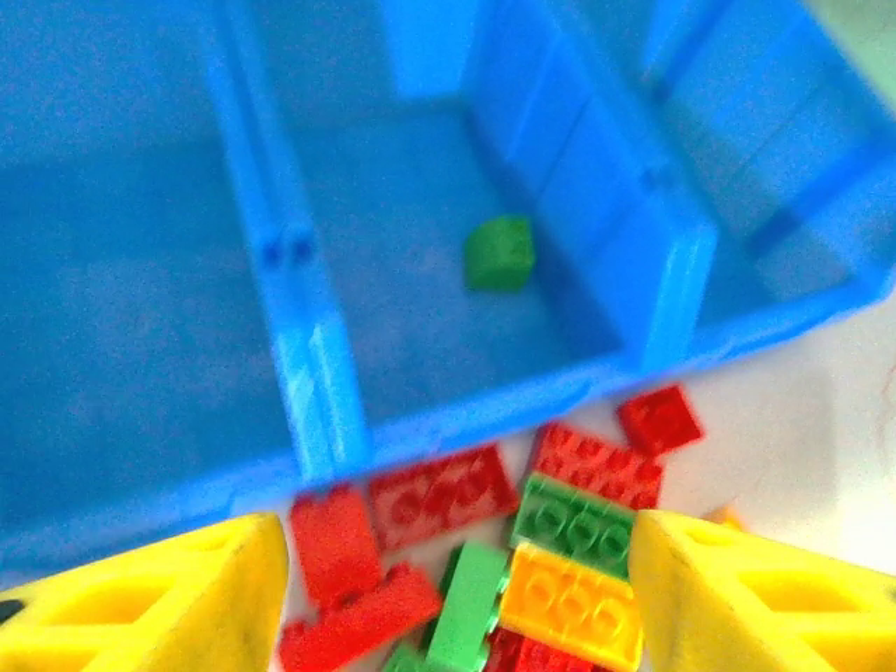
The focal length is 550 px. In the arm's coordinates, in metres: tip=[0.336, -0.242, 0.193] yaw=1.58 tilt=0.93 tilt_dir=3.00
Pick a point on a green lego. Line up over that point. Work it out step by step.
Green lego: at (574, 524)
Going straight down, the gripper lands at: (387, 582)
Error right in the image ≈ 0.086 m
Error up in the image ≈ 0.025 m
Image right, in the arm's axes = (cos(yaw), sin(yaw)) = (cos(1.58), sin(1.58)) = (-0.009, 1.000)
Image up, in the arm's axes = (-sin(yaw), cos(yaw)) = (-1.000, -0.009)
Move = error right × image right + error up × image up = 0.086 × (-0.009, 1.000) + 0.025 × (-1.000, -0.009) = (-0.026, 0.086) m
Goal = tip + move = (0.336, -0.242) + (-0.026, 0.086) = (0.310, -0.156) m
Length of the move = √((-0.026)² + 0.086²) = 0.090 m
Lined up to begin with (within 0.02 m)? 0.090 ≥ 0.02, so no
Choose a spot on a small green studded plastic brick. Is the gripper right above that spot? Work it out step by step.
Small green studded plastic brick: at (499, 251)
Going straight down, the gripper lands at: (387, 582)
Error right in the image ≈ 0.054 m
Error up in the image ≈ 0.166 m
Image right, in the arm's axes = (cos(yaw), sin(yaw)) = (cos(1.58), sin(1.58)) = (-0.009, 1.000)
Image up, in the arm's axes = (-sin(yaw), cos(yaw)) = (-1.000, -0.009)
Move = error right × image right + error up × image up = 0.054 × (-0.009, 1.000) + 0.166 × (-1.000, -0.009) = (-0.166, 0.053) m
Goal = tip + move = (0.336, -0.242) + (-0.166, 0.053) = (0.170, -0.189) m
Length of the move = √((-0.166)² + 0.053²) = 0.174 m
Lined up (within 0.02 m)? 0.174 ≥ 0.02, so no
